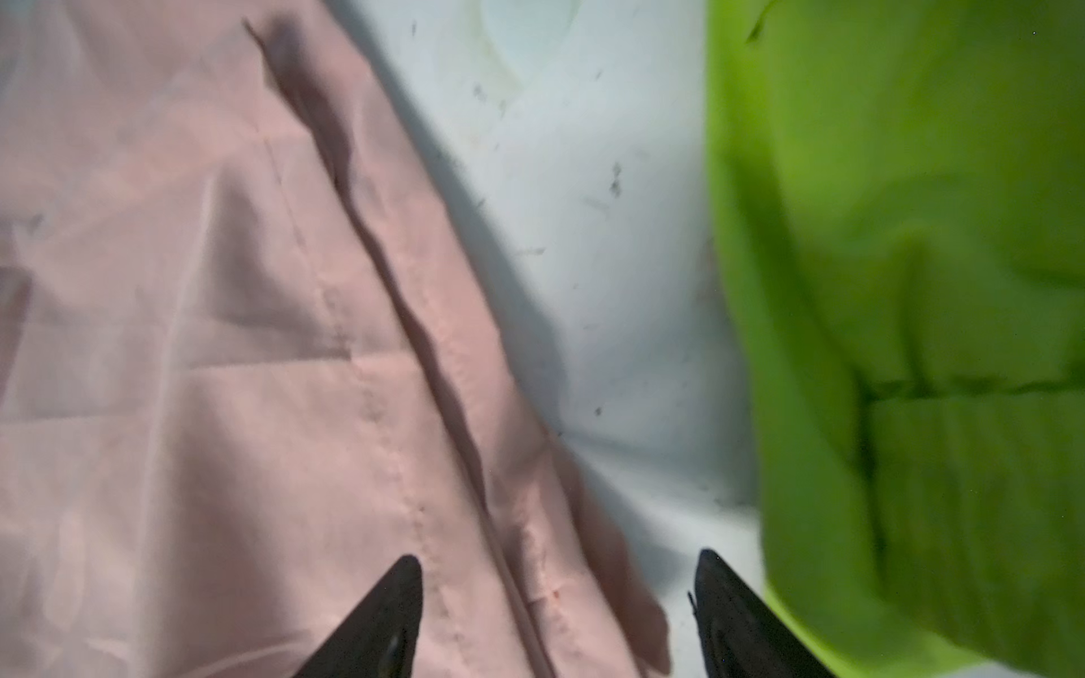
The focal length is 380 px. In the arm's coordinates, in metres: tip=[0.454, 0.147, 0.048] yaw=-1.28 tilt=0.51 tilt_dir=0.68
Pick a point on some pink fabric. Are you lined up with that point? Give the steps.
Pink fabric: pixel (269, 420)
Spot straight below the gripper: (564, 522)
Gap right in the picture ~ -0.097 m
Gap up in the picture ~ 0.030 m
Picture right, in the arm's axes = (cos(yaw), sin(yaw)) = (cos(-1.28), sin(-1.28)) = (0.287, -0.958)
Picture up, in the arm's axes = (-sin(yaw), cos(yaw)) = (0.958, 0.287)
Move = gap right * picture right + gap up * picture up = -0.097 * (0.287, -0.958) + 0.030 * (0.958, 0.287) = (0.001, 0.102) m
Target = tip + move = (0.454, 0.147) + (0.001, 0.102) = (0.455, 0.249) m
Distance to move = sqrt(0.001**2 + 0.102**2) = 0.102 m
Lined up (within 0.02 m)? 0.102 >= 0.02, so no
